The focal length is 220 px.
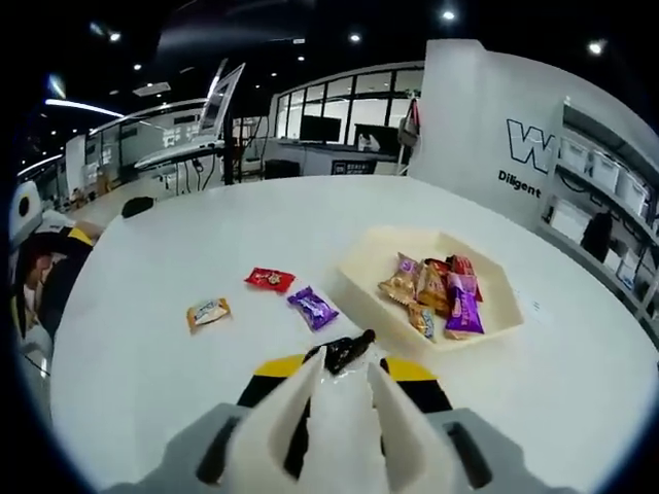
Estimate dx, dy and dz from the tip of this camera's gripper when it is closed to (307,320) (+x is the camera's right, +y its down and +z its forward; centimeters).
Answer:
(-4.2, -0.2, 5.2)

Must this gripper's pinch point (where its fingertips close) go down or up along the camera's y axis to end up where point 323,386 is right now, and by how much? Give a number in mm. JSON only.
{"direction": "down", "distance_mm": 33}

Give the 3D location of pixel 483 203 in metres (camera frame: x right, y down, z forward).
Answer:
(1.555, -0.616, 1.972)

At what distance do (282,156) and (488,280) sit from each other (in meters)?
2.76

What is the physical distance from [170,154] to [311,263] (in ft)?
1.61

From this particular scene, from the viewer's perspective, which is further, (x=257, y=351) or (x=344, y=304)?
(x=344, y=304)

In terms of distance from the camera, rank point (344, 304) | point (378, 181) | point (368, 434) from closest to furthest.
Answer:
1. point (368, 434)
2. point (344, 304)
3. point (378, 181)

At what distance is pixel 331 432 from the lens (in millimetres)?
101

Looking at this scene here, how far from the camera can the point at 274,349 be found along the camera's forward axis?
0.15 m

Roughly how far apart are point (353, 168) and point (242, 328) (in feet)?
6.99

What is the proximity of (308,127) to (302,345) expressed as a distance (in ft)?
8.94

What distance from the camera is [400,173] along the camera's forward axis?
2.37 meters

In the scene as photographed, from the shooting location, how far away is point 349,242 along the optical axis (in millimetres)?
310

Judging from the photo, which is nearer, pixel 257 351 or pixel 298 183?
pixel 257 351

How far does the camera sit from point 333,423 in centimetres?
10.7

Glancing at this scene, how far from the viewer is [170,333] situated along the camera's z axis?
0.442ft

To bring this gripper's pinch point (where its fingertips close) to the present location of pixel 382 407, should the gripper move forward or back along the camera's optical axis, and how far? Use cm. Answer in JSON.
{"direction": "back", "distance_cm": 5.3}

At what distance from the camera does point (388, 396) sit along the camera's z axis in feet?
0.23

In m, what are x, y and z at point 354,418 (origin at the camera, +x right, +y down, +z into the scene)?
(0.008, 0.103, 0.111)

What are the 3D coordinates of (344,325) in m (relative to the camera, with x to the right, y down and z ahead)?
(0.001, 0.057, 0.179)

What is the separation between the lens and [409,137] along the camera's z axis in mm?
2044

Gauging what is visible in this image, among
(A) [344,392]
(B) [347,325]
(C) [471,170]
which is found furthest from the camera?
(C) [471,170]

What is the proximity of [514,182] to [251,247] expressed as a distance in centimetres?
249.4

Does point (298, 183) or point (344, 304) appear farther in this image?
point (298, 183)

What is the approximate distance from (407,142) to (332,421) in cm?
253.1

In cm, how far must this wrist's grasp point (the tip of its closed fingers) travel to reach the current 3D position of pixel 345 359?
2.5

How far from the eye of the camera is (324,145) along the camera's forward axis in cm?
222.0
